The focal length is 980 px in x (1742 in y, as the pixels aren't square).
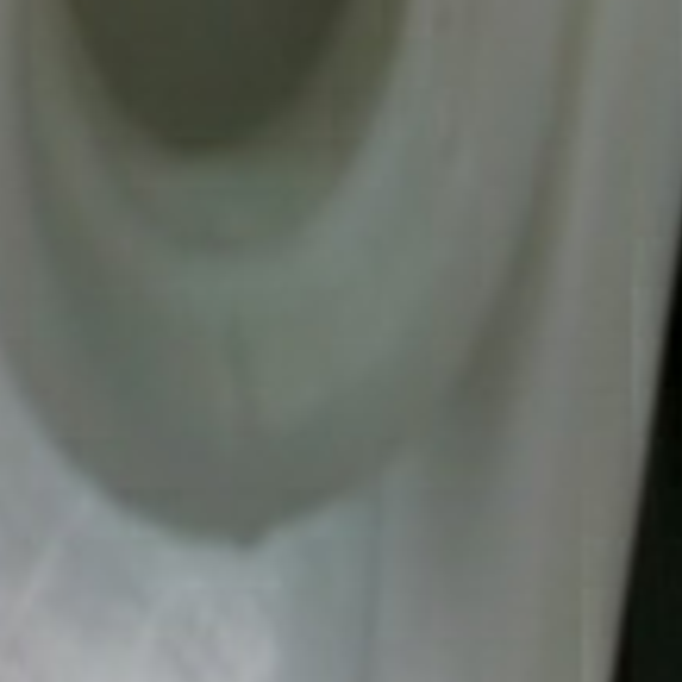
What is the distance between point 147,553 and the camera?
0.294 ft

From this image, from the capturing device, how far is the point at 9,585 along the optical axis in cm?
8.6

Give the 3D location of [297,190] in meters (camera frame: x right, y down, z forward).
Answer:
(-0.003, -0.007, 0.077)

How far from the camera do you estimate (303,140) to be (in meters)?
0.08

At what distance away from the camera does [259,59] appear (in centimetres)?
8.0

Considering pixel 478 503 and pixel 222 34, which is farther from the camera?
pixel 478 503

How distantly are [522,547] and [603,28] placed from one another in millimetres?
30

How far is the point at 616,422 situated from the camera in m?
0.10

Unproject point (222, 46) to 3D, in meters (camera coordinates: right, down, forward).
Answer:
(-0.010, -0.013, 0.079)

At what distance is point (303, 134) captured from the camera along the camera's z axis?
0.08 meters

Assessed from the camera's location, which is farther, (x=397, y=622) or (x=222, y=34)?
(x=397, y=622)

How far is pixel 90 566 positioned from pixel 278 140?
0.03m

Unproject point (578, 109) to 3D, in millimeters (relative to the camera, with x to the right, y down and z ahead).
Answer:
(21, -12, 92)

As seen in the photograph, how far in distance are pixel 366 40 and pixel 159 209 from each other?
0.059ft

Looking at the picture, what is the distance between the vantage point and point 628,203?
0.314ft

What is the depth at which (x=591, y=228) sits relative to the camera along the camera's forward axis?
3.75 inches

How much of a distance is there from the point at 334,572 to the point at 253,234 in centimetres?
2.7

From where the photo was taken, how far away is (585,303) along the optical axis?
0.10 meters
